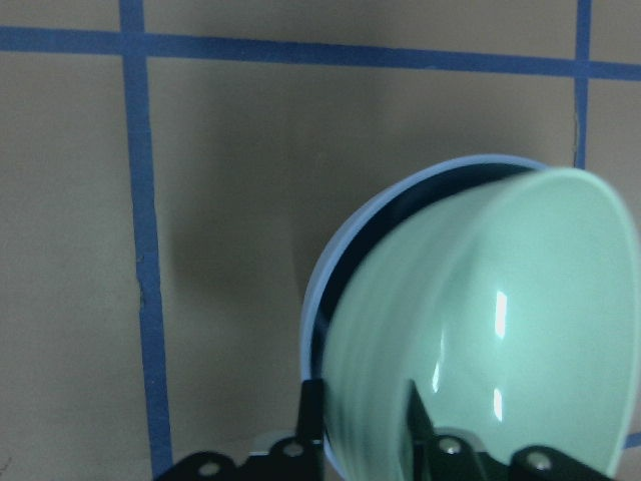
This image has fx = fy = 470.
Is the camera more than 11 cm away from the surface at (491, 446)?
yes
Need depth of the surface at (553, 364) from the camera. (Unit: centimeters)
Around 21.5 cm.
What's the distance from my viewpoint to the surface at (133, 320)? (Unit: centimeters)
About 23.3 cm.
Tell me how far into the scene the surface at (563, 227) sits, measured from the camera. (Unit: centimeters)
Around 20.4 cm.
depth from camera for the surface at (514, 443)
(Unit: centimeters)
It's roughly 21.4 cm from the lens.
